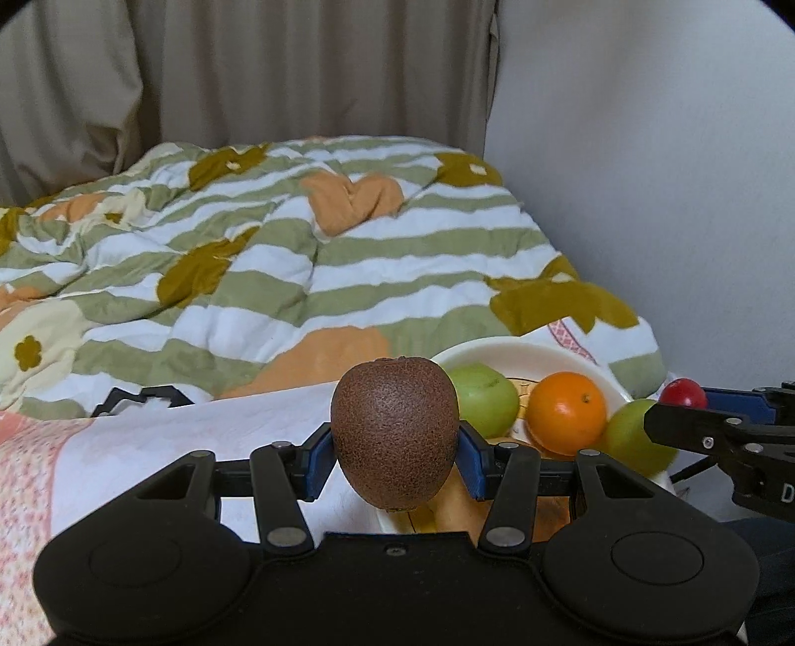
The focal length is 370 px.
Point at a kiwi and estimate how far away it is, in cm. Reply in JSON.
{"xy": [393, 409], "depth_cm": 12.7}
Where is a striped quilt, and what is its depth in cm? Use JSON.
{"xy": [247, 270], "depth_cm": 53.0}
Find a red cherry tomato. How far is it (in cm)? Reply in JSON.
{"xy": [683, 391], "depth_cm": 13.3}
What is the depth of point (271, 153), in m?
0.873
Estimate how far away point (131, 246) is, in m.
0.587
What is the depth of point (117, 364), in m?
0.450
